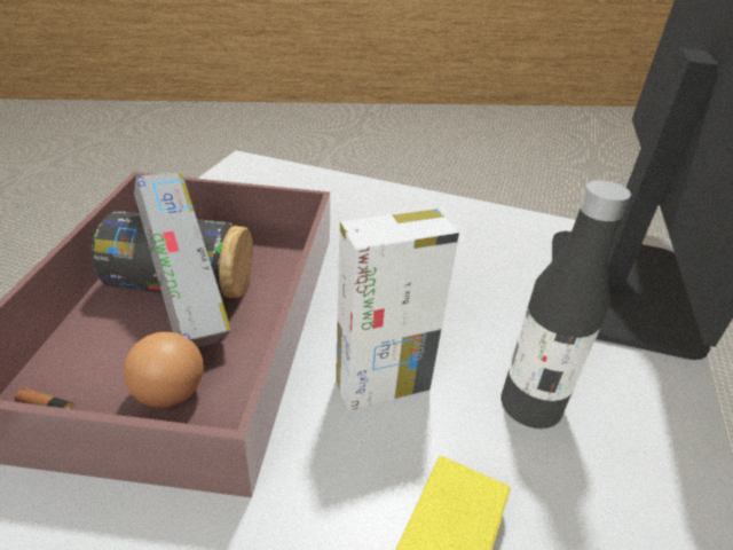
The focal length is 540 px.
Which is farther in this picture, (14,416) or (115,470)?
(115,470)

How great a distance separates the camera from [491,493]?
0.407 m

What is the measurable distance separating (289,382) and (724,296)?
1.222 feet

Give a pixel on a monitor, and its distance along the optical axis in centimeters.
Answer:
(684, 191), 51.4 centimeters

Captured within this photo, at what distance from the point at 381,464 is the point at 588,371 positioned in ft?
0.812

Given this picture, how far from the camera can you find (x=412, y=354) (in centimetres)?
48.6

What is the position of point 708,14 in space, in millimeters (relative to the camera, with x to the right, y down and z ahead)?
(352, -269, 555)

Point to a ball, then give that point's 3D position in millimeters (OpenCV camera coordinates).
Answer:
(163, 369), at (-171, 79, 452)

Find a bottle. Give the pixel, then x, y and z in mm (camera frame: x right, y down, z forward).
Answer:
(565,313), at (154, 30, 418)

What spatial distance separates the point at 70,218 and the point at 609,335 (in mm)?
1923

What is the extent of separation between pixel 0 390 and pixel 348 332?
0.327 metres

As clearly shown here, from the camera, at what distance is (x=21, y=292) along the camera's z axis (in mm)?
505

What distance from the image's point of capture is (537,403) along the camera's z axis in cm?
47.9

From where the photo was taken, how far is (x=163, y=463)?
41.2 cm

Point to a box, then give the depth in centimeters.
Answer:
[181,259], 53.7 centimeters

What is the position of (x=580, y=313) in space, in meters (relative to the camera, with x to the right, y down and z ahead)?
(0.165, 0.030, 0.415)

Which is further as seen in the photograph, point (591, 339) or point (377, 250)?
point (591, 339)

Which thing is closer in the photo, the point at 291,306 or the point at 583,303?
the point at 583,303

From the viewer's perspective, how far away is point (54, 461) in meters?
0.427

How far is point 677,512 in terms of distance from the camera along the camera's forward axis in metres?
0.437

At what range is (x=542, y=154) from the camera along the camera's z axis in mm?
2641
